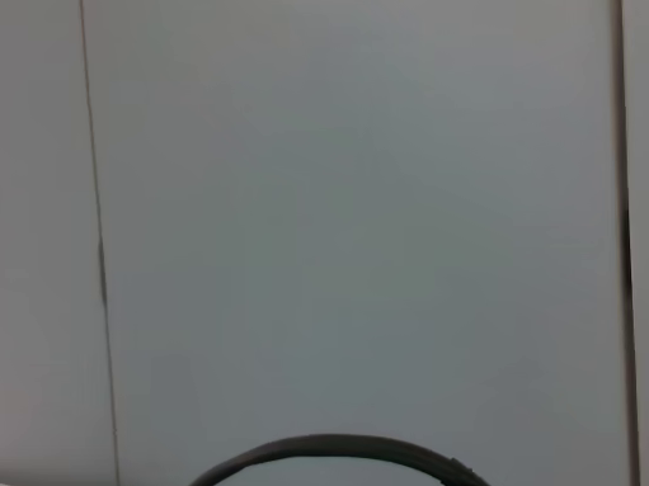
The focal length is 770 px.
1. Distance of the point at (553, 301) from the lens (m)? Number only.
0.427
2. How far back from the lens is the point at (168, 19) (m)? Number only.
0.553
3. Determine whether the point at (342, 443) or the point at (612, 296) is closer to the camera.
point at (612, 296)
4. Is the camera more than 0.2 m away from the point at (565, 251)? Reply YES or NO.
YES
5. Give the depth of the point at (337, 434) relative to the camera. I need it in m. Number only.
0.511
